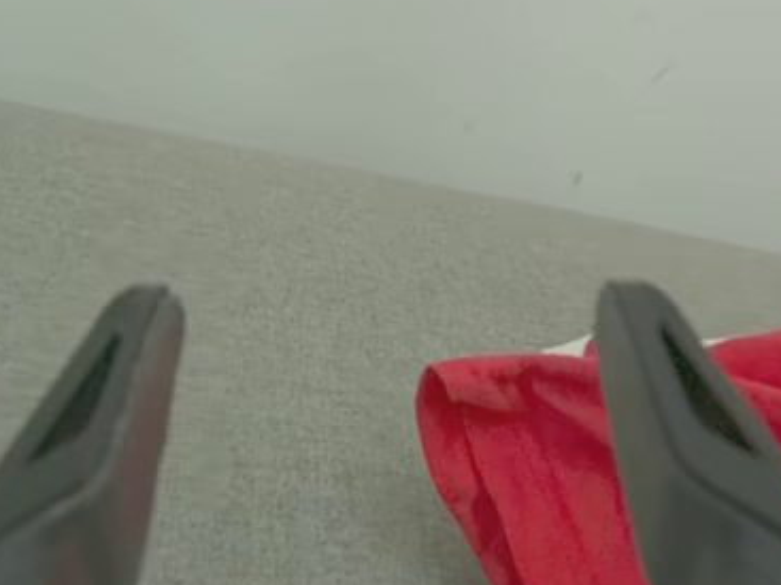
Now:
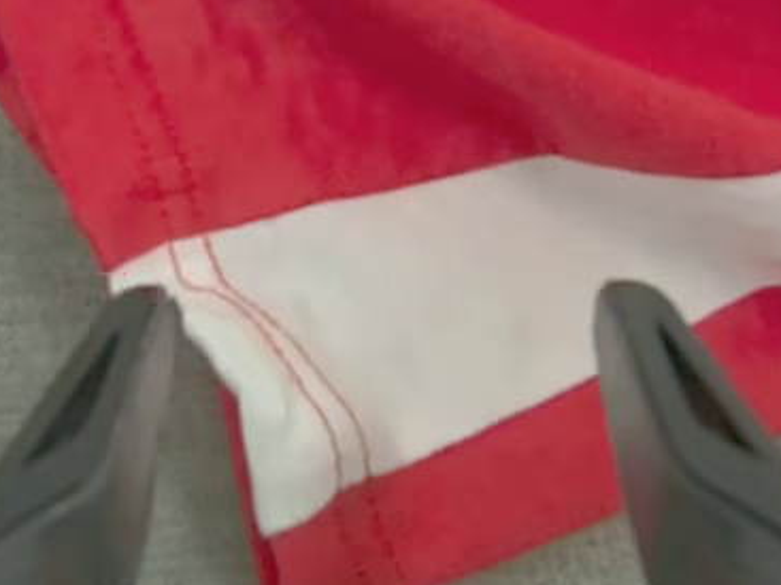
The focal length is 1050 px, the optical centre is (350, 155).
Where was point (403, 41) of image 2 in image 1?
hidden
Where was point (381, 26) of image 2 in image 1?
hidden
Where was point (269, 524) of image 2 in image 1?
out of view
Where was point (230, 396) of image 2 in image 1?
out of view
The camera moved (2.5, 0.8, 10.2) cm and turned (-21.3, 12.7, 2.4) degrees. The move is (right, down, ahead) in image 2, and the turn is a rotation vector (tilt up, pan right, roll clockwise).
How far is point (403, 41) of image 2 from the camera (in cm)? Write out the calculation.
In image 1: hidden, so can't triangulate
Depth ≈ 14.3 cm
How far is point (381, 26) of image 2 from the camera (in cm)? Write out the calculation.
In image 1: hidden, so can't triangulate
Depth ≈ 14.2 cm
